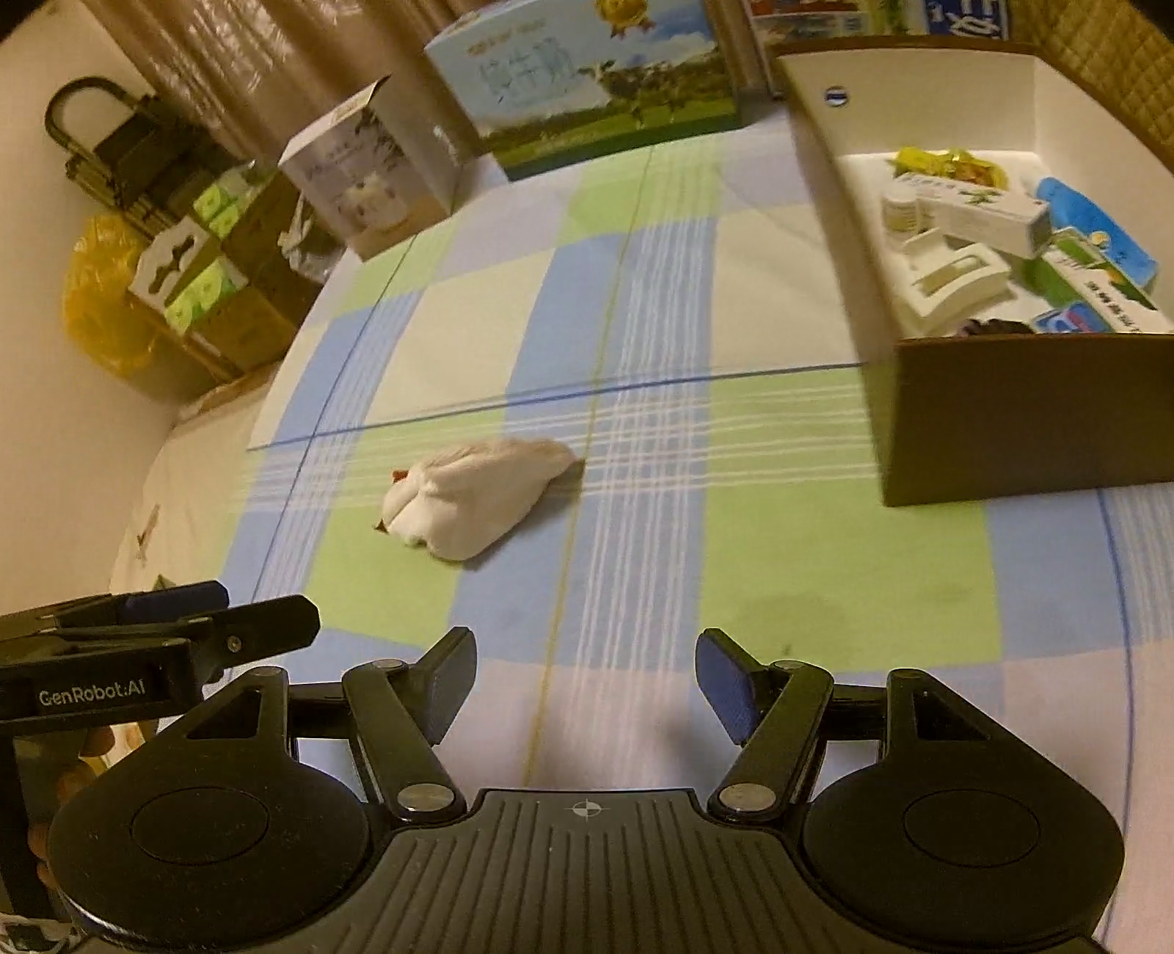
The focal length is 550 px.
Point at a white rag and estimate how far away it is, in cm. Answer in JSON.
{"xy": [462, 498], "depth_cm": 29.4}
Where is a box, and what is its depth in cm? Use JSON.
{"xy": [556, 81], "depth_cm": 42.5}
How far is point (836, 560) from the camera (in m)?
0.24
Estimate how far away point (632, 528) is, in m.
0.30
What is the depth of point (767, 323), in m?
0.32
